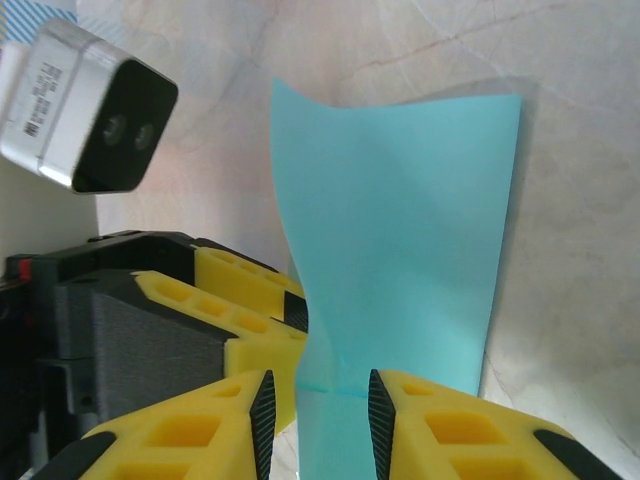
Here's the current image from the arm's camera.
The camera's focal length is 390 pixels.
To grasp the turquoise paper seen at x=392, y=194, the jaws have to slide right.
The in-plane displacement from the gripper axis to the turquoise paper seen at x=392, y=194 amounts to 0.02 metres to the right and 0.03 metres up.
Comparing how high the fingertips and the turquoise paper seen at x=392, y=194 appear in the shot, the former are lower.
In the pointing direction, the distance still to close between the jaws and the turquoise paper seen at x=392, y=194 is 0.05 metres.
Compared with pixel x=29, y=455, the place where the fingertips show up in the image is higher.
